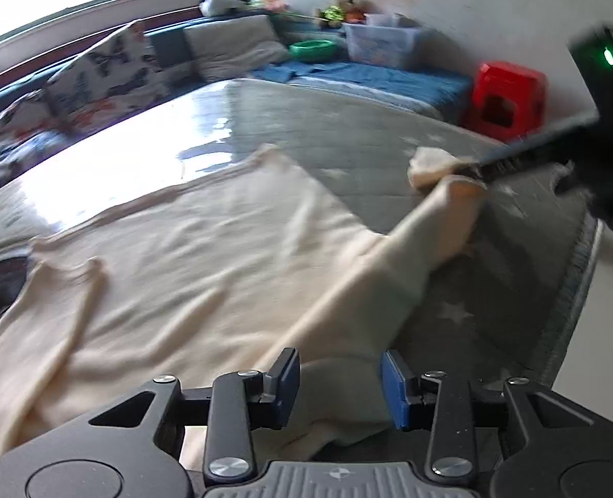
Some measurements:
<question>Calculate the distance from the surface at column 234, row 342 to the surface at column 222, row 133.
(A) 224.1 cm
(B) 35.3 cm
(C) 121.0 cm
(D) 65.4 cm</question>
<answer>B</answer>
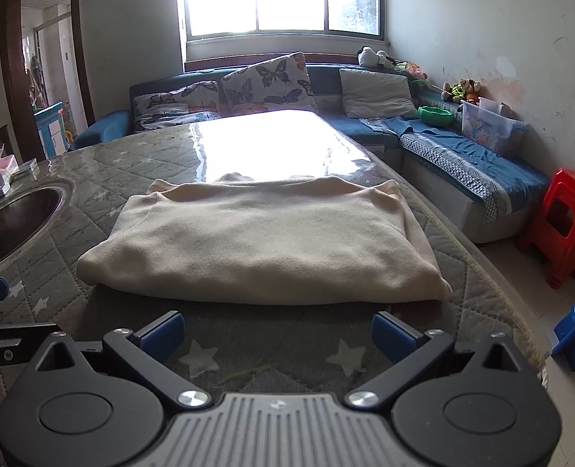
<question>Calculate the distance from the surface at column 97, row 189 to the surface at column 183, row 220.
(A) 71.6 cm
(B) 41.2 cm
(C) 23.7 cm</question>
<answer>C</answer>
